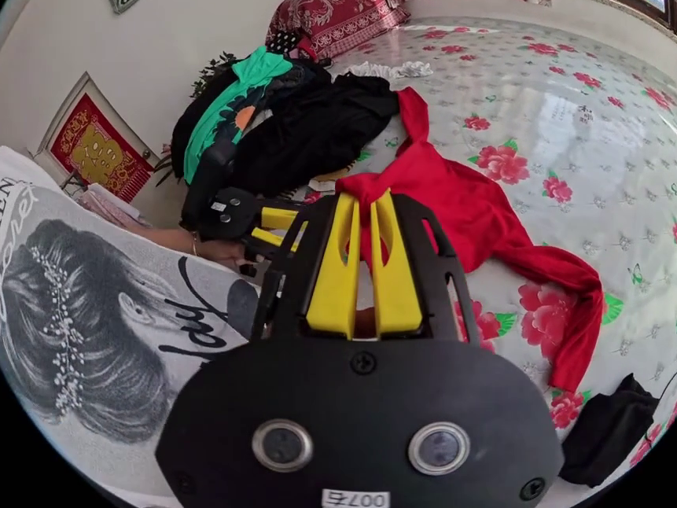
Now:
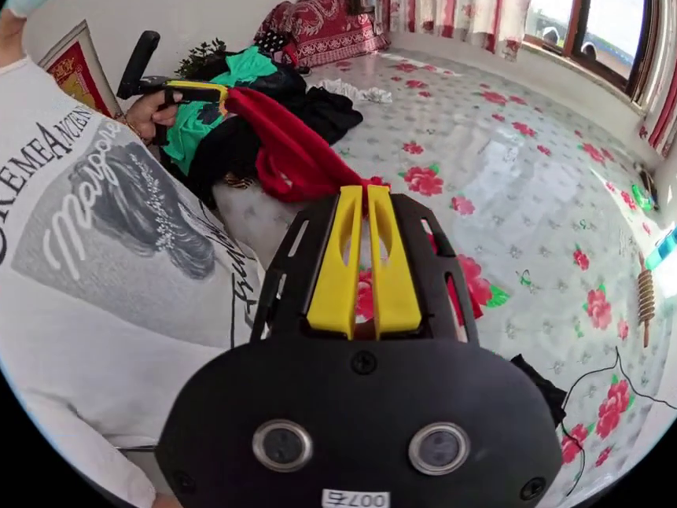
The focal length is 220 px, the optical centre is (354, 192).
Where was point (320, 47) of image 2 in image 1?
[336, 35]
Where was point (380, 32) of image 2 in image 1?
[396, 5]
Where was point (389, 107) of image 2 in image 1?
[432, 79]
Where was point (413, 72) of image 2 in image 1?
[445, 38]
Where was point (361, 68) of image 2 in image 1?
[386, 46]
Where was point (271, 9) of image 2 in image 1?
[275, 10]
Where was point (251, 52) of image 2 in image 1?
[258, 54]
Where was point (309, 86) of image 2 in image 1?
[334, 75]
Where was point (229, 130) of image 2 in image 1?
[251, 144]
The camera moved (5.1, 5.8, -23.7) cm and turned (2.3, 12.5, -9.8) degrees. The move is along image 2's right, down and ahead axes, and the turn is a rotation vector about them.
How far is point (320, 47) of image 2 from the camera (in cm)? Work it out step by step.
In image 1: (336, 35)
Lens distortion: too large to triangulate
Depth by eye ≈ 226.9 cm
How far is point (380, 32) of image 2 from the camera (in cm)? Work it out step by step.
In image 1: (396, 5)
Lens distortion: too large to triangulate
Depth by eye ≈ 250.1 cm
